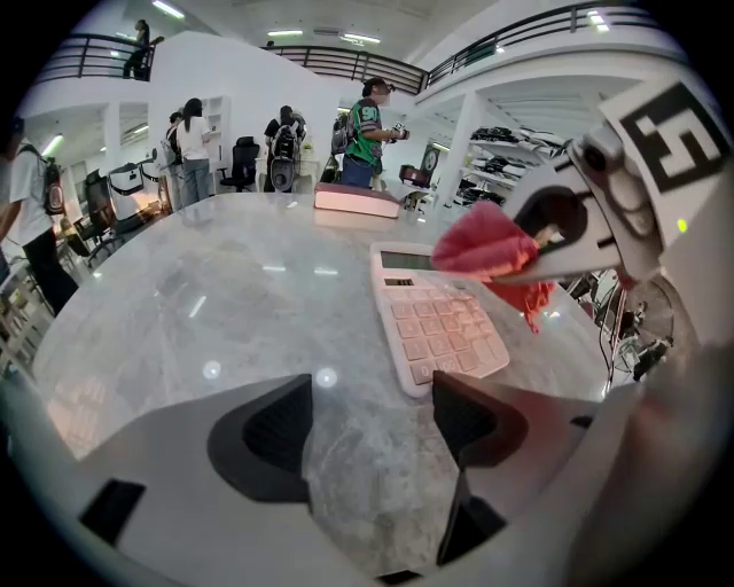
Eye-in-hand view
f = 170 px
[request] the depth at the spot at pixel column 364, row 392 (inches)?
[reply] 4.1 inches.
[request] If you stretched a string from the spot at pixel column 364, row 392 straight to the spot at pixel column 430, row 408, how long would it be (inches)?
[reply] 1.9 inches.
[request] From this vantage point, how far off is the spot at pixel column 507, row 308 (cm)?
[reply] 21.6 centimeters.
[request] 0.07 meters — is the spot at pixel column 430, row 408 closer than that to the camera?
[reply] No.
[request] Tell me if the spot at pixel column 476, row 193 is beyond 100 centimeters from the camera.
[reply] Yes.
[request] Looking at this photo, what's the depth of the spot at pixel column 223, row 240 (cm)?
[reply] 20.3 centimeters.
